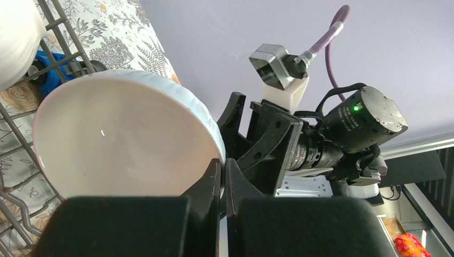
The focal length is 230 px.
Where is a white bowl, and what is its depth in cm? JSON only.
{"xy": [128, 139], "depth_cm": 18.5}
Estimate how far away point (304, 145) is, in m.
0.258
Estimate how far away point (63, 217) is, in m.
0.032
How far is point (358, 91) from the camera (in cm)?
23.9
